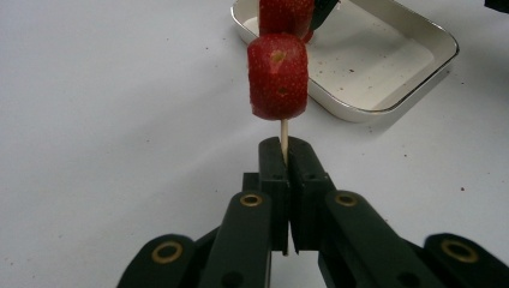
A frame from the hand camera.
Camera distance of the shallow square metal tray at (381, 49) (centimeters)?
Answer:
22.4 centimeters
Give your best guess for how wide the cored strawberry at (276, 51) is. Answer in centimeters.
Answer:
1.9 centimeters
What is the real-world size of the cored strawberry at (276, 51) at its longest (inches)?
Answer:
1.0 inches
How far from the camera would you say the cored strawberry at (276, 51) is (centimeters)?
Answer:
7.6 centimeters
